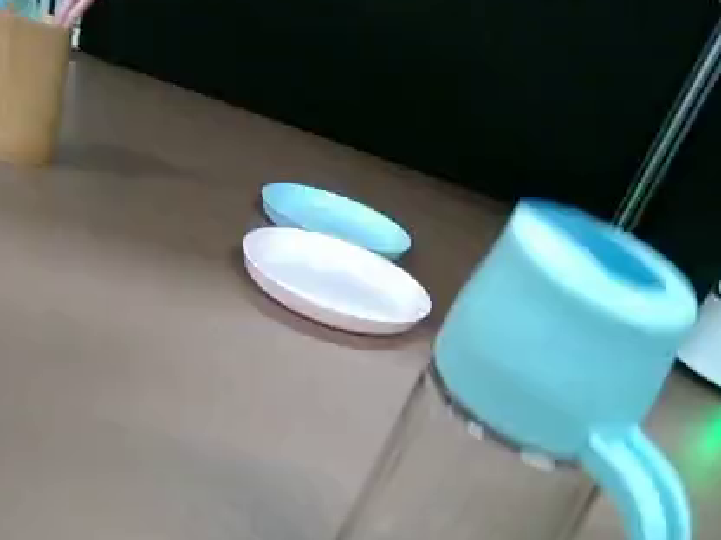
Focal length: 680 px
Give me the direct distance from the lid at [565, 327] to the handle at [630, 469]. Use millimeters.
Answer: 43
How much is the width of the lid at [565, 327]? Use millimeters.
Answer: 60
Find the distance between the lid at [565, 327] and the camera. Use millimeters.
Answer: 174
